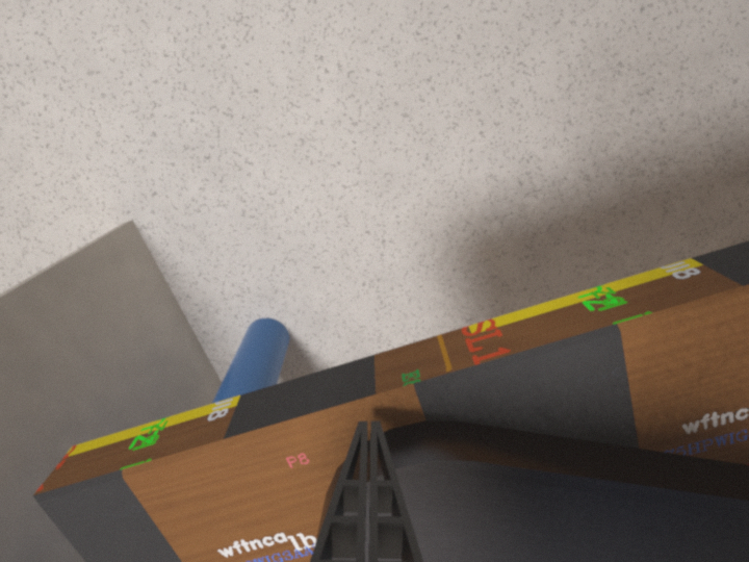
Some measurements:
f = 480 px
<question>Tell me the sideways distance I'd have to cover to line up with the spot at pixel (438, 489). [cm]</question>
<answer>2.5 centimetres to the right</answer>
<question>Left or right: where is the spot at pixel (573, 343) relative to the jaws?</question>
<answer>Right</answer>
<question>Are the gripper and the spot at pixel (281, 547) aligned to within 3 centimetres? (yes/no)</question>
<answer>No</answer>
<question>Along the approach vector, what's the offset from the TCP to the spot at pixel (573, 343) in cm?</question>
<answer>1.1 centimetres</answer>
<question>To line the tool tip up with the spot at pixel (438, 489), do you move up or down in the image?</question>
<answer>Down</answer>
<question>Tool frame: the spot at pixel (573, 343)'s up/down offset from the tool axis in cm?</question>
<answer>2.4 centimetres up</answer>
